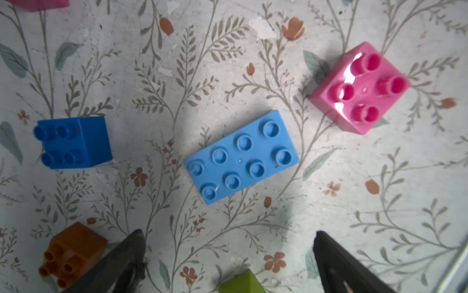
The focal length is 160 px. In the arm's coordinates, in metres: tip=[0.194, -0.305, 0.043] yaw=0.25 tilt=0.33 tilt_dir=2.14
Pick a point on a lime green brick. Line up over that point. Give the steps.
Lime green brick: at (244, 284)
Going straight down, the gripper lands at: (238, 211)
Offset right in the picture ≈ 0.005 m
Offset up in the picture ≈ -0.052 m
Picture right, in the arm's axes = (cos(yaw), sin(yaw)) = (cos(0.25), sin(0.25)) = (0.969, 0.247)
Picture up, in the arm's axes = (-sin(yaw), cos(yaw)) = (-0.247, 0.969)
Move = offset right × picture right + offset up × picture up = 0.005 × (0.969, 0.247) + (-0.052) × (-0.247, 0.969) = (0.018, -0.049) m
Goal = tip + move = (0.194, -0.305) + (0.018, -0.049) = (0.212, -0.354) m
Length of the move = √(0.018² + (-0.049)²) = 0.052 m
Lined up already (within 0.02 m)? 0.052 ≥ 0.02, so no
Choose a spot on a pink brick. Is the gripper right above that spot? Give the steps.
Pink brick: at (364, 84)
Going straight down, the gripper lands at: (238, 211)
Offset right in the picture ≈ 0.067 m
Offset up in the picture ≈ 0.080 m
Picture right, in the arm's axes = (cos(yaw), sin(yaw)) = (cos(0.25), sin(0.25)) = (0.969, 0.247)
Picture up, in the arm's axes = (-sin(yaw), cos(yaw)) = (-0.247, 0.969)
Move = offset right × picture right + offset up × picture up = 0.067 × (0.969, 0.247) + 0.080 × (-0.247, 0.969) = (0.045, 0.094) m
Goal = tip + move = (0.194, -0.305) + (0.045, 0.094) = (0.239, -0.211) m
Length of the move = √(0.045² + 0.094²) = 0.104 m
Lined up (within 0.02 m)? 0.104 ≥ 0.02, so no
